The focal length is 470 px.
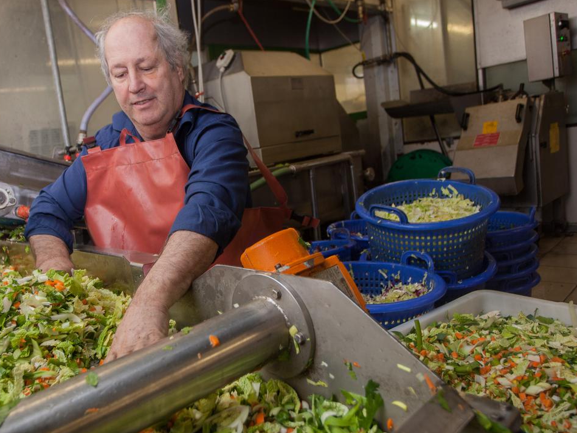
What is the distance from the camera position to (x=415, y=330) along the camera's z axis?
4.07 feet

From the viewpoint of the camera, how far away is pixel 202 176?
1.58m

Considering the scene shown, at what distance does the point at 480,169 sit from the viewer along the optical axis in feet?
16.0

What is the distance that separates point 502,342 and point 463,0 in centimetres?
596

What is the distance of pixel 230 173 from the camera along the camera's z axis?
1628 millimetres

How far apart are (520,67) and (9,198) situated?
562cm

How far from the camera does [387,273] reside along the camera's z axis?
1.98 meters

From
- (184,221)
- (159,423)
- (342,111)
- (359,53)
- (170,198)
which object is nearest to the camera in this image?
(159,423)

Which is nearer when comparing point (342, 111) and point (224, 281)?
point (224, 281)

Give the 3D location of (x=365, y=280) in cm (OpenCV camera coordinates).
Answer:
(33, 27, 206)

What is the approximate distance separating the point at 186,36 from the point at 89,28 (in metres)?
1.69

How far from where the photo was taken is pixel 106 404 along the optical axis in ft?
2.06

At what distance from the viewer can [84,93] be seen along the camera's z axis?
11.3 feet

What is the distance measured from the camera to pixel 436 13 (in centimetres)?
631

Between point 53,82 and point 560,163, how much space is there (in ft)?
16.8

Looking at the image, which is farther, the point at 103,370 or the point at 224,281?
the point at 224,281

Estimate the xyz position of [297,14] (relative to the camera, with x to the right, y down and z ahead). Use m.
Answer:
(0.11, -3.00, 6.99)

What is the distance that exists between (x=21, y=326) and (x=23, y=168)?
1.41 metres

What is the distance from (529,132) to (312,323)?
4.73 metres

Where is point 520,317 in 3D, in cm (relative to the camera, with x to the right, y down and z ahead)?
(63, 28, 135)

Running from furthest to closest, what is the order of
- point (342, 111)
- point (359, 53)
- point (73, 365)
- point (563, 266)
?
point (359, 53)
point (342, 111)
point (563, 266)
point (73, 365)

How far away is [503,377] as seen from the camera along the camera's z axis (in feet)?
3.54

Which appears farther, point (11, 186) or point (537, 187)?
point (537, 187)
